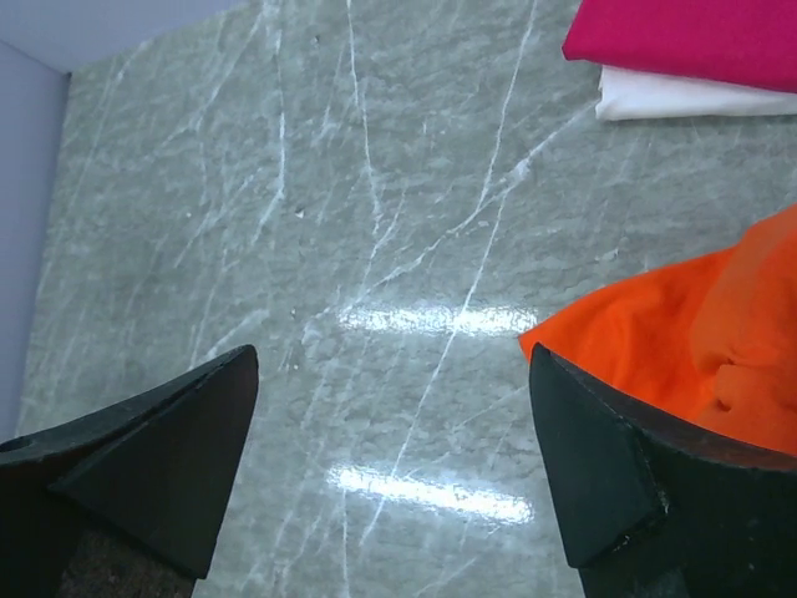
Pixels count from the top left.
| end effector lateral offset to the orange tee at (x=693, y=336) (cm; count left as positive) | -17 |
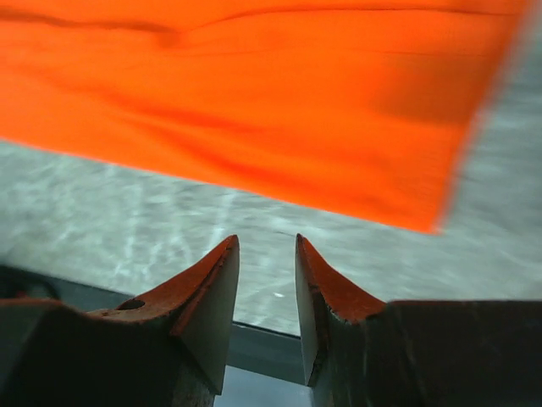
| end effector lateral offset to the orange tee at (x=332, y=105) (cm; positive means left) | -4 |
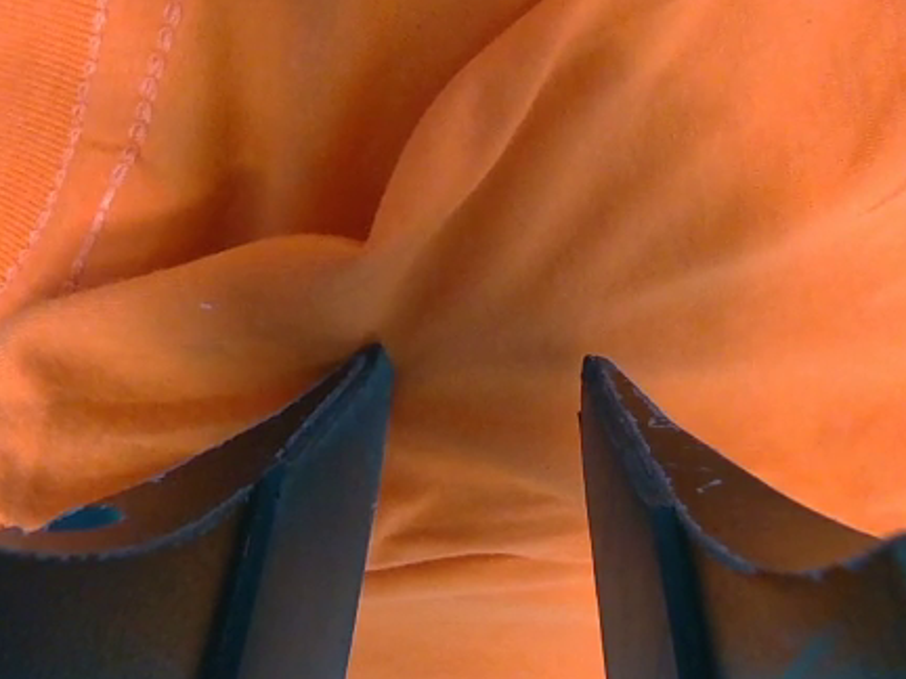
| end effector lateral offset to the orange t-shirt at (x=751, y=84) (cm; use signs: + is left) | -4 |
